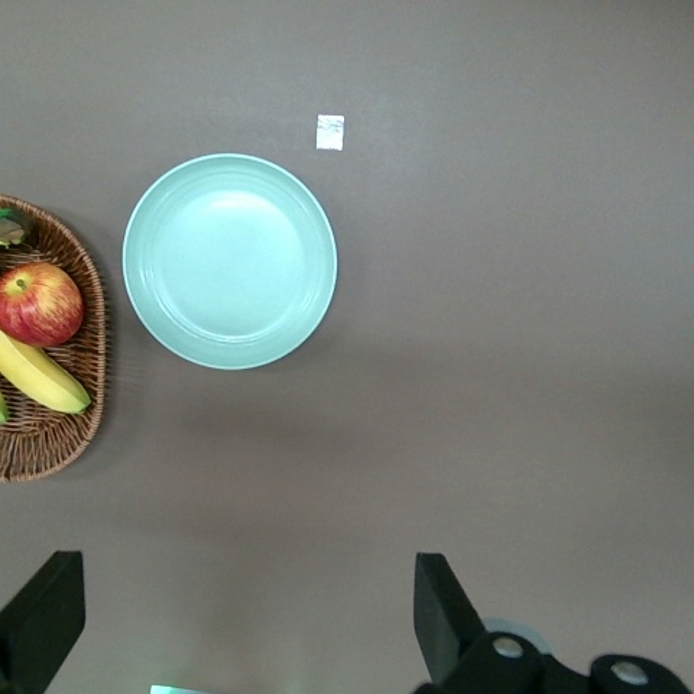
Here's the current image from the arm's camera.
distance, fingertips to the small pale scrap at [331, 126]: 17.3 in
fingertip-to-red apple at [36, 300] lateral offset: 8.0 in to the left
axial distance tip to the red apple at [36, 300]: 12.5 in
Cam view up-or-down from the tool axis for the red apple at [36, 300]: up
